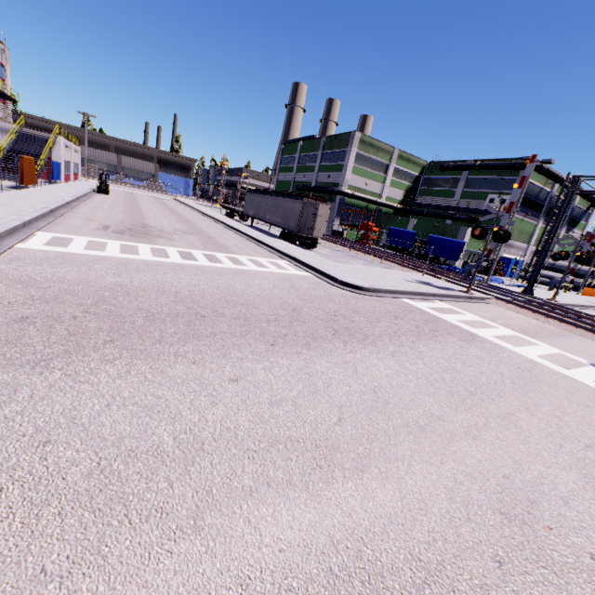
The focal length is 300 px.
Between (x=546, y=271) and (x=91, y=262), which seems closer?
(x=91, y=262)

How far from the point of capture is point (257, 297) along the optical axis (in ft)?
29.3

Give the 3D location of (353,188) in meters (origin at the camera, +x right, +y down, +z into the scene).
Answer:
(8.58, -16.67, 45.41)

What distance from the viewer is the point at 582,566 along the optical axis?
2.90 metres

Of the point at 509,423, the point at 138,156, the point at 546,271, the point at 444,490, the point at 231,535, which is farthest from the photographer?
the point at 138,156

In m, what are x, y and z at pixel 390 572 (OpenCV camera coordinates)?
(0.78, 2.30, 2.49)

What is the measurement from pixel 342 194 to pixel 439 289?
3094cm

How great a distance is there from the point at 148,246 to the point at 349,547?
1270cm

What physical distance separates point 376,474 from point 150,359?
11.9ft

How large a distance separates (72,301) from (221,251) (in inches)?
367

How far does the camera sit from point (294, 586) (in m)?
2.26

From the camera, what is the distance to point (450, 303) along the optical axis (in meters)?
14.6

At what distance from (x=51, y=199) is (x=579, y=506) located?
25.2 meters

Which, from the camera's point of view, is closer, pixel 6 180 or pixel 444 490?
pixel 444 490

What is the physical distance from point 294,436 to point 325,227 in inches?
890

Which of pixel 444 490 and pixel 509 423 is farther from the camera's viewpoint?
pixel 509 423

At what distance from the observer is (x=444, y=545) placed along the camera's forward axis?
2.81 meters

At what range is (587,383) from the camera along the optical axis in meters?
7.84

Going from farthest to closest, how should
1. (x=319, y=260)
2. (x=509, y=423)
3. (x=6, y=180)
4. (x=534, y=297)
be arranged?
(x=6, y=180)
(x=534, y=297)
(x=319, y=260)
(x=509, y=423)

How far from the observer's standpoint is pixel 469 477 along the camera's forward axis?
3.72 m

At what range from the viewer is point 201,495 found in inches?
109

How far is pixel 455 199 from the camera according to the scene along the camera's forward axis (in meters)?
45.8

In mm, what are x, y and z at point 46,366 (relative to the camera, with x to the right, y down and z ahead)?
(-3392, 938, 4027)
